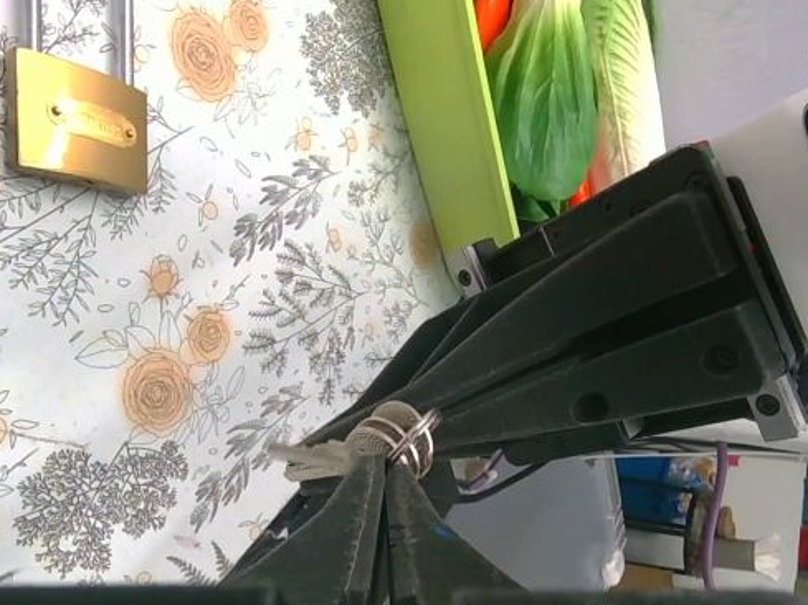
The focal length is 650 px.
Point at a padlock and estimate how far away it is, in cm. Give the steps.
Position in the image: (78, 118)
Endpoints: (9, 93), (144, 93)
Span in the image = 144 − 9 = 135 px
Real span ≈ 5.6 cm
Distance from the camera = focal length × real span / span in the image = 650 × 5.6 / 135 = 27.0 cm
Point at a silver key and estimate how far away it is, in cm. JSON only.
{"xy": [309, 463], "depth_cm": 17.5}
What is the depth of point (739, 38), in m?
0.55
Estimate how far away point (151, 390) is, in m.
0.31
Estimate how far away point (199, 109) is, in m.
0.33
